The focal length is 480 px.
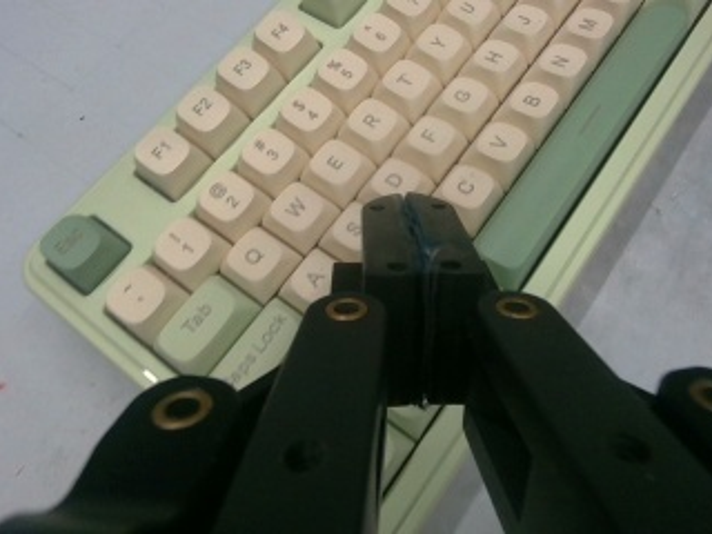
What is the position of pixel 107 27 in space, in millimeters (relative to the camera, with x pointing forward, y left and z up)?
(239, 120, 116)

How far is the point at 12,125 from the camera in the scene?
221 mm

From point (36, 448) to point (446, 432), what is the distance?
0.437ft

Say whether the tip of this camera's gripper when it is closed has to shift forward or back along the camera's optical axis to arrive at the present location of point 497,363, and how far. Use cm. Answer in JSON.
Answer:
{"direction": "back", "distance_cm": 3.7}

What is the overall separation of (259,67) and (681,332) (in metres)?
0.158

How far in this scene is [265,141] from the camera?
150 mm

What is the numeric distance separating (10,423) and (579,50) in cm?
22.5

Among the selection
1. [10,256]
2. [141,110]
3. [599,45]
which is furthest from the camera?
[141,110]

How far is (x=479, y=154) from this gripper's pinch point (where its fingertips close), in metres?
0.054

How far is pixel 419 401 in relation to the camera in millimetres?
91

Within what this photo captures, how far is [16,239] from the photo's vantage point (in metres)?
0.196

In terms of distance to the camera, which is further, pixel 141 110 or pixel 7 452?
pixel 141 110

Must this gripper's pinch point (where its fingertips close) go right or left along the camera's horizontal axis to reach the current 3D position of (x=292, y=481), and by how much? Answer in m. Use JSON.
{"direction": "left", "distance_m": 0.016}

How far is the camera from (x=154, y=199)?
0.513 feet

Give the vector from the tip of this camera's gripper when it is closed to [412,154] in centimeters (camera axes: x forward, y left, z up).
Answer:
(4.0, -0.8, 3.0)

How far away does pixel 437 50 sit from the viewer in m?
0.160

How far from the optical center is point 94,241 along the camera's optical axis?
14.3 cm

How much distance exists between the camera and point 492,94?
15.3 cm

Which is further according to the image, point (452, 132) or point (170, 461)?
point (452, 132)

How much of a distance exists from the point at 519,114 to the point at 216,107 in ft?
0.312

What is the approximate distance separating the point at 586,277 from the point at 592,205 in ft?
0.084

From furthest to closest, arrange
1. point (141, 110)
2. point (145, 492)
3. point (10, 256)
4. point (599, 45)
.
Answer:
point (141, 110), point (10, 256), point (599, 45), point (145, 492)

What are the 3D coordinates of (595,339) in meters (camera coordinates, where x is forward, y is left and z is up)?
(0.146, -0.074, -0.022)

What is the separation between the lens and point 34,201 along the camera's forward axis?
0.664 feet

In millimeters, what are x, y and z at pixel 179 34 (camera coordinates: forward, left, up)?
(229, 82, 109)

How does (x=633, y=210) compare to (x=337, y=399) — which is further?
(x=633, y=210)

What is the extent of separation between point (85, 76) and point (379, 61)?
5.86 inches
